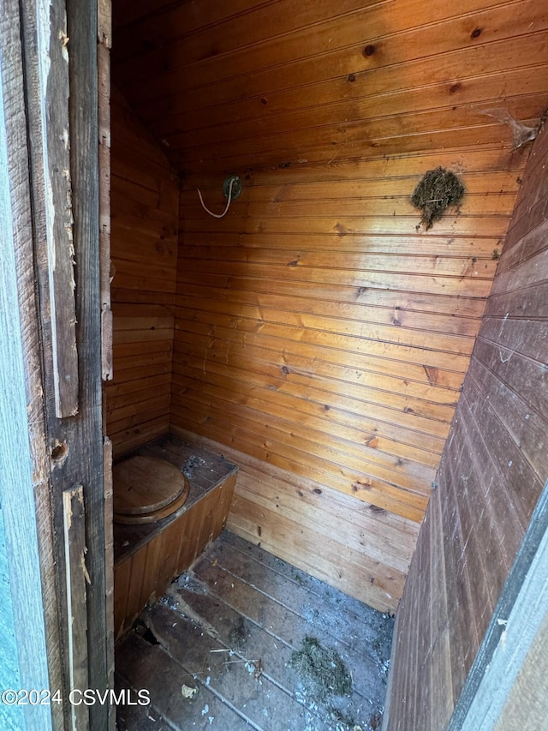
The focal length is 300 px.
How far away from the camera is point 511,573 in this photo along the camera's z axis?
0.38 meters

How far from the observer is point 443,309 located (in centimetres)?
127

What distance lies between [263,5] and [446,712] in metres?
1.81

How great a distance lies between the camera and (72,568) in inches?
24.9

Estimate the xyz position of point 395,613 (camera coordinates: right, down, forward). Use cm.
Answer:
(61, 125, 153)

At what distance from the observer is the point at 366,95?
1.10 m

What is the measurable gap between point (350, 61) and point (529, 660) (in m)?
1.50

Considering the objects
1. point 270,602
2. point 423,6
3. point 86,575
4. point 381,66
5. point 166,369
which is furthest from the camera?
point 166,369

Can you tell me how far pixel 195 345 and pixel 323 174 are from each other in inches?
48.5

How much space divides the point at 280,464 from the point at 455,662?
128cm

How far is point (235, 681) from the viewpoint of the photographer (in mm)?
1239

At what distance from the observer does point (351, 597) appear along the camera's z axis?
1.63 metres

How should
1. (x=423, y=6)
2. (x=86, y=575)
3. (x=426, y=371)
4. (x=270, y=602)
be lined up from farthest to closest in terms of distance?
1. (x=270, y=602)
2. (x=426, y=371)
3. (x=423, y=6)
4. (x=86, y=575)

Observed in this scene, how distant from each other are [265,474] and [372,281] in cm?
124

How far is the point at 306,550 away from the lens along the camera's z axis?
173cm

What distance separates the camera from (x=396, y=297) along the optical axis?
1354 millimetres

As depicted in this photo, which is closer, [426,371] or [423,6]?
[423,6]

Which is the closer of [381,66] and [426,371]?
[381,66]

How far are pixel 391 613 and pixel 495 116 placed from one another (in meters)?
2.17

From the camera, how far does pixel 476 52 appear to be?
0.90 meters

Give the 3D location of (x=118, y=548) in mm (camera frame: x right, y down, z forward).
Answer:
(-635, 745, 1238)

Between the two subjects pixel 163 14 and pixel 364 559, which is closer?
pixel 163 14

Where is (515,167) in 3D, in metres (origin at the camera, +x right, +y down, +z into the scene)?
(0.87, -0.71, 1.09)
